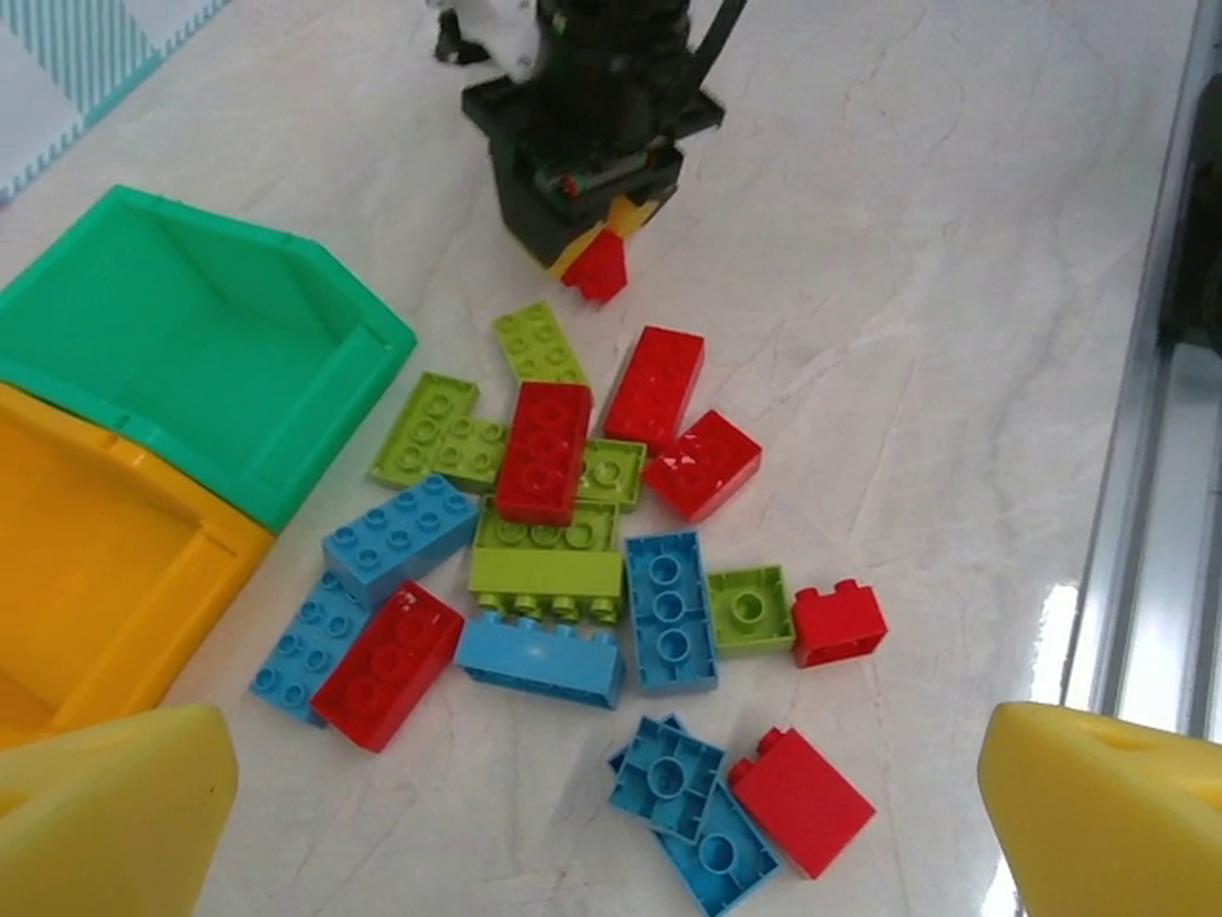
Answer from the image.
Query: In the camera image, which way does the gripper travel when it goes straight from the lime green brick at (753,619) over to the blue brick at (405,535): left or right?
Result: Left
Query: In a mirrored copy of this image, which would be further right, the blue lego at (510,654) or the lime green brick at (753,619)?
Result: The blue lego
